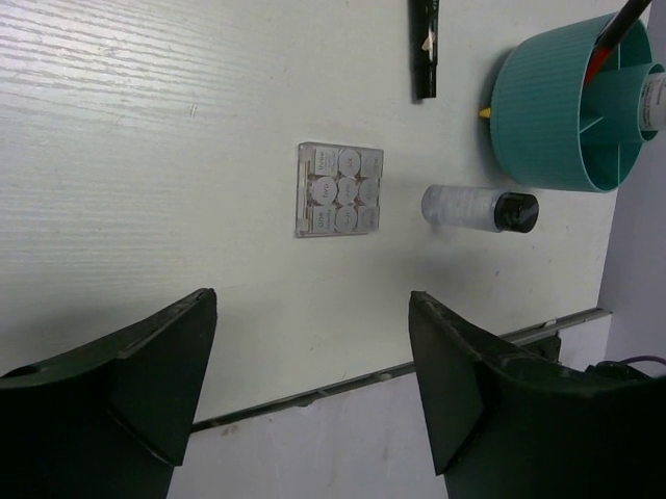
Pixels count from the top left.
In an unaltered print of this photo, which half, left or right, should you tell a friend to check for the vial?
Right
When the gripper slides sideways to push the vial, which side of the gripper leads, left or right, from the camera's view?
Right
